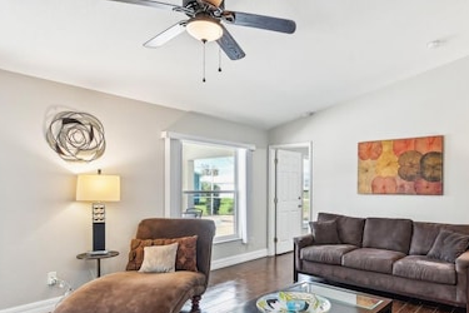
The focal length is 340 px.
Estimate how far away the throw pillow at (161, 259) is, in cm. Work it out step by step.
Endpoints: (139, 271), (178, 243)
Real size ≈ 48.0 cm
Size in pixels = √((178 - 139)² + (271 - 243)²) = 48 px
Depth = focal length · real size / size in pixels = 340 · 48.0 / 48 = 340.0 cm
